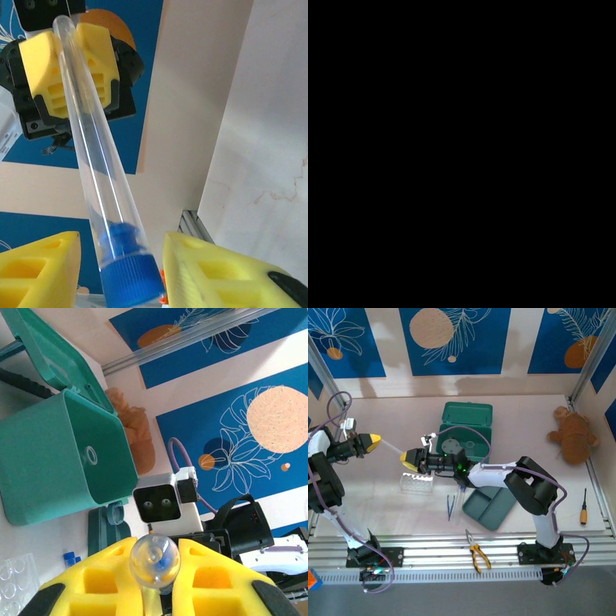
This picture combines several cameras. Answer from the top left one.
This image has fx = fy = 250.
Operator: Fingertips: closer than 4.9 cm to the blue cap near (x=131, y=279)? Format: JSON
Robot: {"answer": true}
